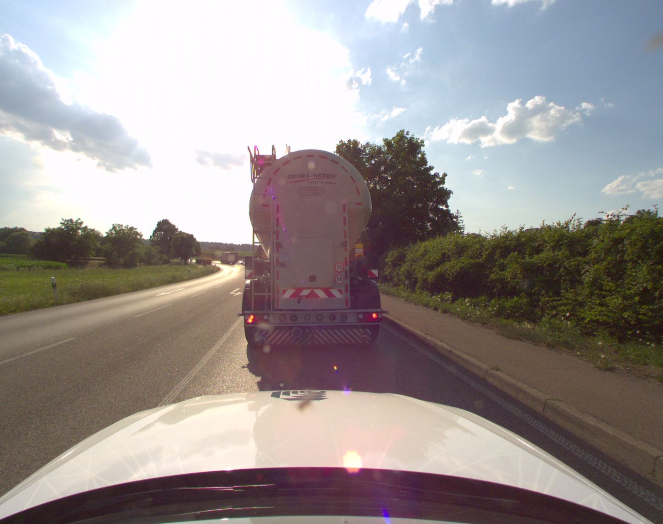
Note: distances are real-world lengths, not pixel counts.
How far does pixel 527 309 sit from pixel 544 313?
174cm

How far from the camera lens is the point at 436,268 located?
13.5 m

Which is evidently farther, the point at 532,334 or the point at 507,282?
the point at 507,282

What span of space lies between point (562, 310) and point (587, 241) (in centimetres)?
187

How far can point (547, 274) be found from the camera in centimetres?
783

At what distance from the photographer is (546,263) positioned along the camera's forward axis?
7.89 metres

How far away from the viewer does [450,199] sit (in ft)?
84.9

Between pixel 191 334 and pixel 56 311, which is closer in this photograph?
pixel 191 334

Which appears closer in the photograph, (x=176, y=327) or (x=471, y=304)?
(x=176, y=327)

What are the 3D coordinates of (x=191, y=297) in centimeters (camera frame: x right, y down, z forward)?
(-662, 162, 1516)

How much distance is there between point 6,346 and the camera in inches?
224

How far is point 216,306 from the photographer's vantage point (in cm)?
1181

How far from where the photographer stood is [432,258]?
13858mm

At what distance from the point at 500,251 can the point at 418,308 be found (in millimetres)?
2817

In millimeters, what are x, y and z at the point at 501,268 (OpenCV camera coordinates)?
(4538, 161, 9777)

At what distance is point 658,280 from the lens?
5.57 metres

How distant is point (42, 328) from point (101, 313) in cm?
251

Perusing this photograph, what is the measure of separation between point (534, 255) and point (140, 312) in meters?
11.0

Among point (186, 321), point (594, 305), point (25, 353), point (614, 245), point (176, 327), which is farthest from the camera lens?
point (186, 321)

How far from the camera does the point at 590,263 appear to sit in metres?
7.05

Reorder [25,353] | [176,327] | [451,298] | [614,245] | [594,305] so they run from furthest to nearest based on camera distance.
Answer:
1. [451,298]
2. [176,327]
3. [614,245]
4. [594,305]
5. [25,353]

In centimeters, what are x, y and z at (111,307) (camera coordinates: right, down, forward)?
(-794, 159, 1130)

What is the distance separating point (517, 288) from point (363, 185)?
4940 millimetres
